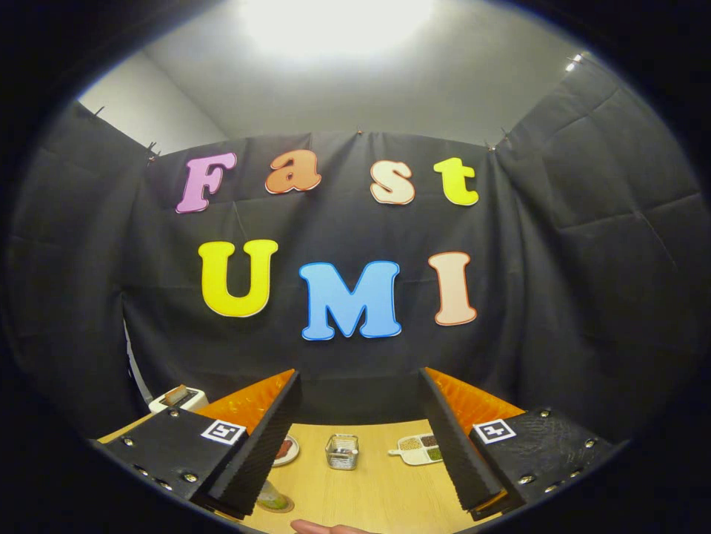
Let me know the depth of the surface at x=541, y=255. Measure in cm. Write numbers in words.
sixty-nine centimetres
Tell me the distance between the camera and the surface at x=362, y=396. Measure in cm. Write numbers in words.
seventy-four centimetres
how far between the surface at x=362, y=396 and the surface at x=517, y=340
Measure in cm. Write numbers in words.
sixty-three centimetres
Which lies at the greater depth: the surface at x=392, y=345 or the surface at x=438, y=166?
the surface at x=438, y=166
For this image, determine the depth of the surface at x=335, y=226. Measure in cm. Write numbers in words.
eighty-five centimetres
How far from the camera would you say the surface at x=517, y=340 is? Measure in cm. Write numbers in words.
seventy-three centimetres
